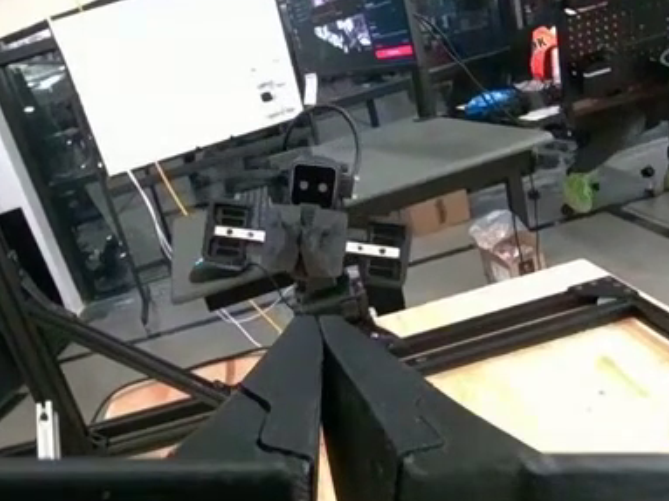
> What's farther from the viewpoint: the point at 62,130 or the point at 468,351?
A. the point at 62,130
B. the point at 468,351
A
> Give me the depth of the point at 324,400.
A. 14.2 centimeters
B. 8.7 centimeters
B
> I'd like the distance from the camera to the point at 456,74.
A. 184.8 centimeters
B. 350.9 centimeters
B
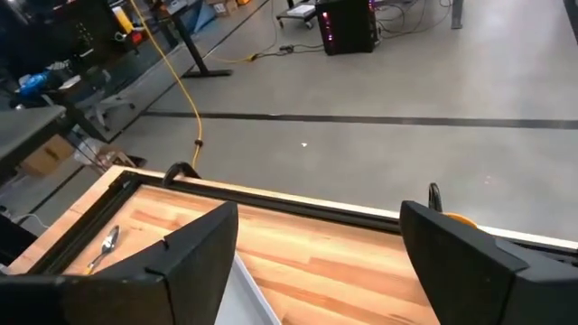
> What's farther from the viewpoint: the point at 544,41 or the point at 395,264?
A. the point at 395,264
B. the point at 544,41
B
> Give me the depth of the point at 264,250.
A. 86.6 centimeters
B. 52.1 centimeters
B
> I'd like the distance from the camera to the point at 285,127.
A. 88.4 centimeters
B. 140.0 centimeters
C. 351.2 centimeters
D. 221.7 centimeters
D
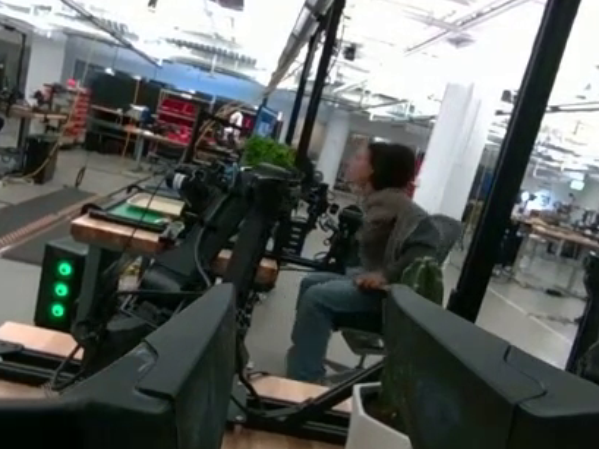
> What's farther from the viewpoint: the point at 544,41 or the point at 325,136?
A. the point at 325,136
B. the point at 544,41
A
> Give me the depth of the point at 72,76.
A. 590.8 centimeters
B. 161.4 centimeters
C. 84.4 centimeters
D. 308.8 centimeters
A
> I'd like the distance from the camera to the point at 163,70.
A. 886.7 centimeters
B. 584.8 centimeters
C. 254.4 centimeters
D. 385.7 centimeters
B
